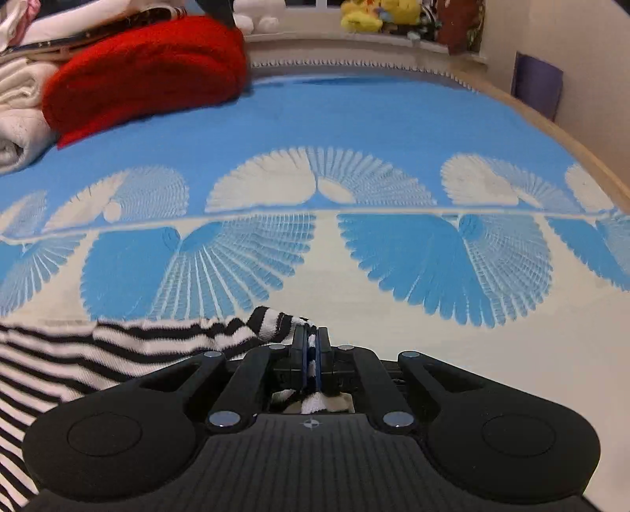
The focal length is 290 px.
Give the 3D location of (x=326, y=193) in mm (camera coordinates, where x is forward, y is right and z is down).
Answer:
(341, 15, -86)

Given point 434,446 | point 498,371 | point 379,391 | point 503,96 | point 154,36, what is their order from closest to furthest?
point 434,446 → point 379,391 → point 498,371 → point 154,36 → point 503,96

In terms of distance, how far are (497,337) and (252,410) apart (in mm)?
223

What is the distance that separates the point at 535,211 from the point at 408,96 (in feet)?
1.71

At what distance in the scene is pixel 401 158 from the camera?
40.9 centimetres

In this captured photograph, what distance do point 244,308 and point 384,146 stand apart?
35.1 centimetres

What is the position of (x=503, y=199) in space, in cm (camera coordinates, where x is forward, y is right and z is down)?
(34.8, 26.8, -9.5)

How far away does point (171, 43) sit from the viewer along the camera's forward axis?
0.46 m

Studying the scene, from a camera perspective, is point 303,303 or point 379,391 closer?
point 379,391

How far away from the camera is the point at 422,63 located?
975 millimetres

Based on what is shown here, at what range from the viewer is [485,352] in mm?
199

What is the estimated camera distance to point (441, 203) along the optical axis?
13.09 inches

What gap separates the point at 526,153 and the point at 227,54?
711mm

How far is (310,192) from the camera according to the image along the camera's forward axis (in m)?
0.34

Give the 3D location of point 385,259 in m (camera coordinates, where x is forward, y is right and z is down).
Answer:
(0.268, 0.066, -0.007)

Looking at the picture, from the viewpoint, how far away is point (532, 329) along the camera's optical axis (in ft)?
0.69

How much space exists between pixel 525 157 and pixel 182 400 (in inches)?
26.25

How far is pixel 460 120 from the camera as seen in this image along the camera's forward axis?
1.860 feet

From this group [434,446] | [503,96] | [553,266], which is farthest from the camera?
[503,96]

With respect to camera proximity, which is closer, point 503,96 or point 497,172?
point 497,172

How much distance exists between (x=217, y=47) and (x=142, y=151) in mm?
318

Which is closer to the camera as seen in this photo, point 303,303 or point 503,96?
point 303,303

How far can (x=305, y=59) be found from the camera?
948 mm
